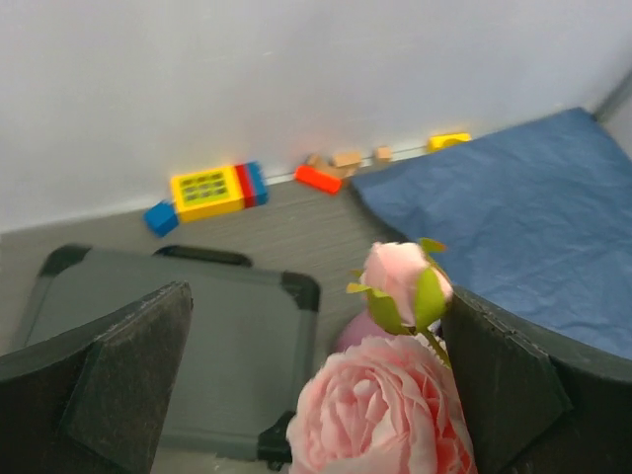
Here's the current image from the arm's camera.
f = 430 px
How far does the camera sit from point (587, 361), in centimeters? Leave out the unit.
7.7
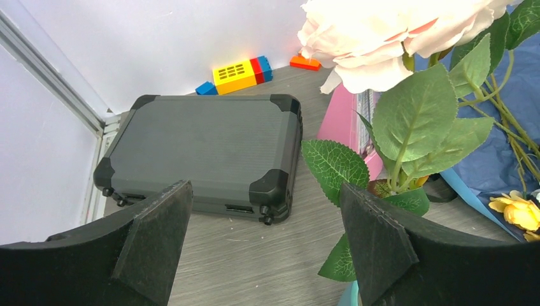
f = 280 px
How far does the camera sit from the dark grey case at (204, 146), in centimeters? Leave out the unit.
45.1
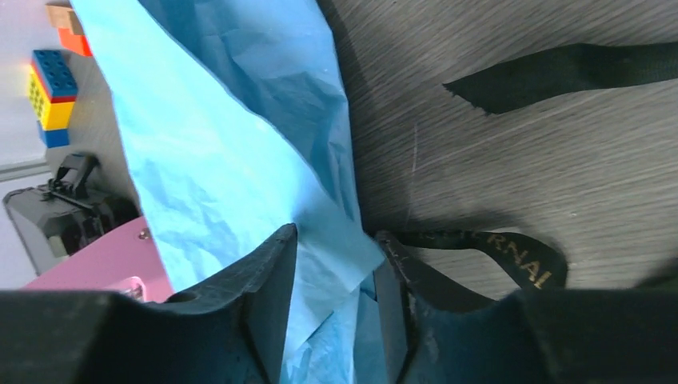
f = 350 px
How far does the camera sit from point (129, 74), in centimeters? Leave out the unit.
18.0
